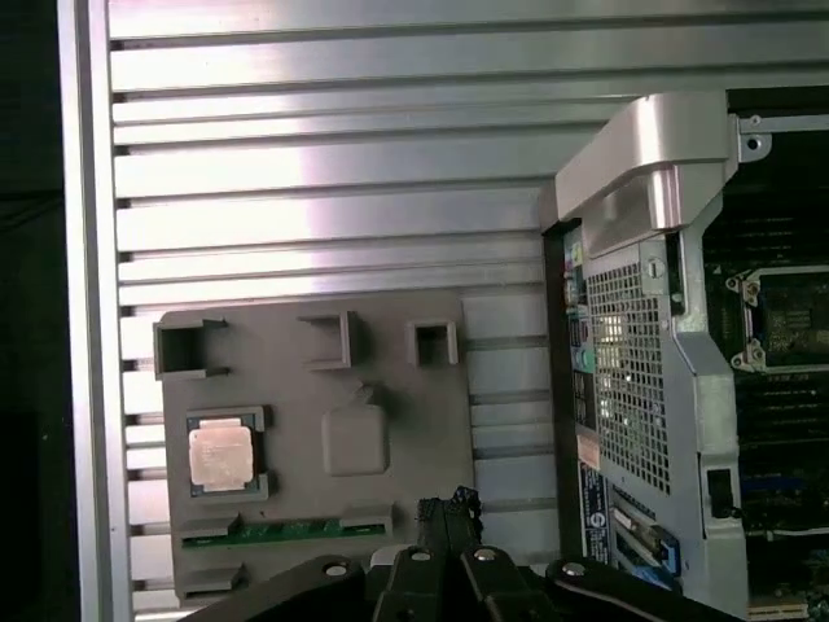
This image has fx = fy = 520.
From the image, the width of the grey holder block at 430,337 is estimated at 0.032 m.
